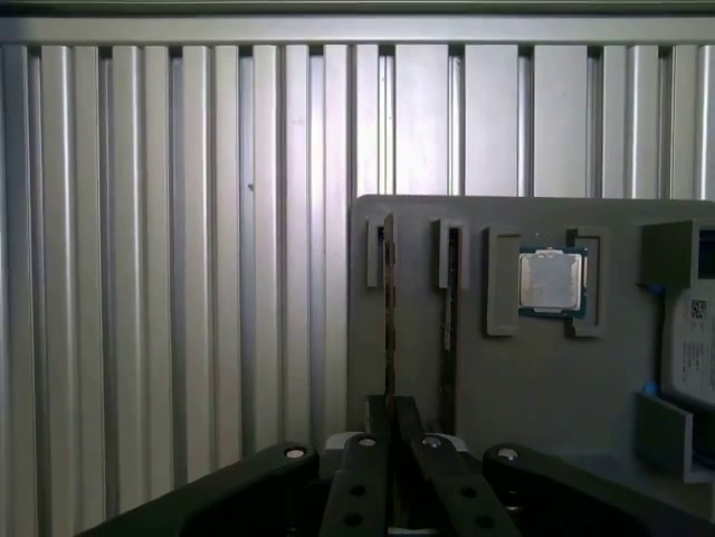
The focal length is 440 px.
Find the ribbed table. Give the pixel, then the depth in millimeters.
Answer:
(169, 280), 249 millimeters

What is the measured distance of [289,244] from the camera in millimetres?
249

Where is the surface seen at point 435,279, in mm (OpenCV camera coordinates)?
(42, 3, 239)

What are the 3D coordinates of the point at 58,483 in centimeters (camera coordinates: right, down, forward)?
(-17.3, 12.1, 25.2)

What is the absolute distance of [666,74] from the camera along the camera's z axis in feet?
0.815

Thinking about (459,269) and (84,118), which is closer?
(459,269)

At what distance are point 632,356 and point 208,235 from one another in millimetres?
246

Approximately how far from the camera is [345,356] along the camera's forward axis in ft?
0.815

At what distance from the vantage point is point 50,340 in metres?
0.250

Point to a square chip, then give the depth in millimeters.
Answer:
(552, 280), 233 millimeters

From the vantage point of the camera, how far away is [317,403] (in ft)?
0.824

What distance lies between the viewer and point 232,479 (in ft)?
0.302

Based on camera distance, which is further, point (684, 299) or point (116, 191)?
point (116, 191)

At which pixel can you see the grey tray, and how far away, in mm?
(513, 380), 243 mm

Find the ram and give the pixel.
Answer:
[387,314]

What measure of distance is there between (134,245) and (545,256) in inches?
8.93

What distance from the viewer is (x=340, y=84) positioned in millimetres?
248

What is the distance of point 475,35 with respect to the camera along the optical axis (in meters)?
0.247

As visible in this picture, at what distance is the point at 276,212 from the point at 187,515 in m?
0.187

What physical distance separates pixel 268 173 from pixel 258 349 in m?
0.099
